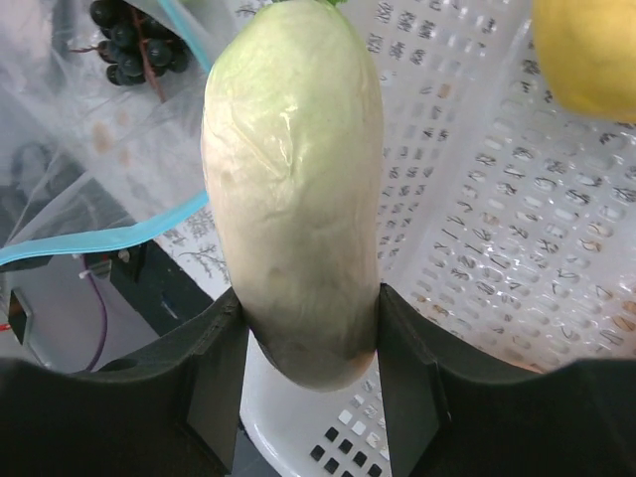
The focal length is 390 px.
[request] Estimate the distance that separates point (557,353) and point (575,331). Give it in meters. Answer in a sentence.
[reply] From point (557,353) to point (575,331) it is 0.017 meters.
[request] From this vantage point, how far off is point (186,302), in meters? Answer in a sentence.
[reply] The range from the camera to point (186,302) is 0.424 meters.
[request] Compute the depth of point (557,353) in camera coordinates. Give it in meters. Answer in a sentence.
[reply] The camera sees point (557,353) at a depth of 0.213 meters.
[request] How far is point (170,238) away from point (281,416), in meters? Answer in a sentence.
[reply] The real-world distance between point (170,238) and point (281,416) is approximately 0.249 meters.
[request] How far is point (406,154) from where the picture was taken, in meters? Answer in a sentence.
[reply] From the lens, point (406,154) is about 0.191 meters away.
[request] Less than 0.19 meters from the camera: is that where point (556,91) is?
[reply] Yes
